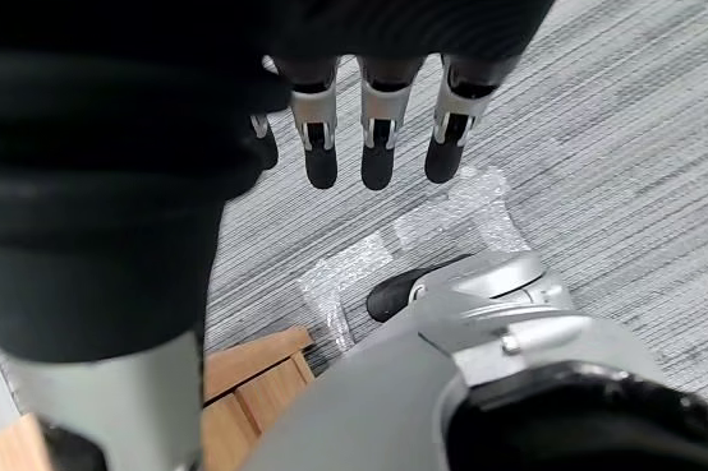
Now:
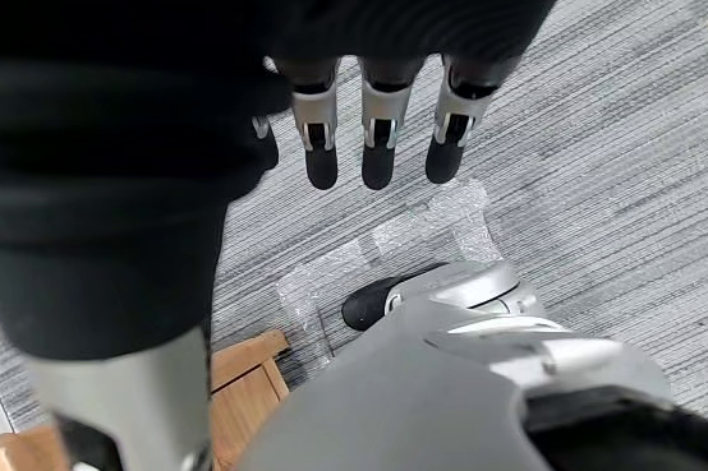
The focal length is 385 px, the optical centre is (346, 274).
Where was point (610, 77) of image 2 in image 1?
[622, 62]
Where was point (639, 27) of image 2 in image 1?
[648, 13]
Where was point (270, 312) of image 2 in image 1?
[293, 308]
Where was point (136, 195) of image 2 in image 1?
on the gripper
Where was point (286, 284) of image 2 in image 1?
[309, 279]
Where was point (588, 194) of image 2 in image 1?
[608, 176]
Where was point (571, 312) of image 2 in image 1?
[598, 293]
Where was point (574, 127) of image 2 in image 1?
[590, 111]
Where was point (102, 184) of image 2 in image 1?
on the gripper
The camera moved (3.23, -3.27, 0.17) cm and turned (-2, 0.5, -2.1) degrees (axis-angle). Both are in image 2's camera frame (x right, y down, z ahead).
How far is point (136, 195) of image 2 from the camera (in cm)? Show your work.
Same point in image 1: it moves with the camera, so can't triangulate
Depth ≈ 4.8 cm
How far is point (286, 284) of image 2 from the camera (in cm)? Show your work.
Same point in image 1: (309, 279)
Lens distortion: small
Without the rotation = (309, 279) rotated by (2, -0.5, 2.1) degrees = (306, 264)
Shift in x = 306 - 286 = 20 px
Pixels from centre = 306 - 346 = -40 px
Depth = (focal length * move right - pixels from centre * move ahead) / shift = (385 * 3.23 - (-40) * 0.17) / 20 = (1243.55 - (-6.8)) / 20 = 1250.35 / 20 = 62.5 cm
